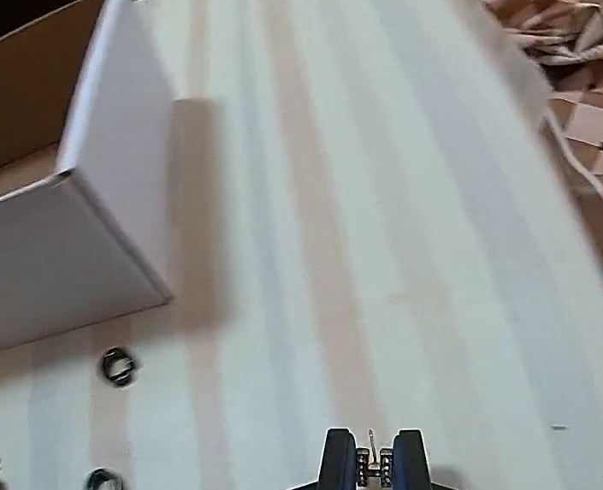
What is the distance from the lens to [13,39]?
206 mm

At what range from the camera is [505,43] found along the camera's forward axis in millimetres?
347

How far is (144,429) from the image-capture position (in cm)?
16.0

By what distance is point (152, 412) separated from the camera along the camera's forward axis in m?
0.16

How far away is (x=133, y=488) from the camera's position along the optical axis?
15.0cm

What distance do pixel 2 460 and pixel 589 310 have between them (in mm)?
216

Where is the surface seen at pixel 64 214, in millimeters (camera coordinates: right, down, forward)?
(-67, -10, 139)

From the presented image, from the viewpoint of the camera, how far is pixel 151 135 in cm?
20.3

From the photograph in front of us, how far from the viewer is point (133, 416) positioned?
16.4 centimetres

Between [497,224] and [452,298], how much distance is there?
0.04 m

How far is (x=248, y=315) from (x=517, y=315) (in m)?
0.09

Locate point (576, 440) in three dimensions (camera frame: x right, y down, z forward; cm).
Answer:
(7.9, 5.6, 13.0)

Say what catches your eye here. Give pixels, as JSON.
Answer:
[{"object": "small silver earring", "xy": [373, 472]}]

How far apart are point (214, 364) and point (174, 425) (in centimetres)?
2.4

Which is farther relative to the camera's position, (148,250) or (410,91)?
(410,91)

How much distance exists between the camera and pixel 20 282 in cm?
15.9

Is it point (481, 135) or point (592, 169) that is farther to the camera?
point (592, 169)
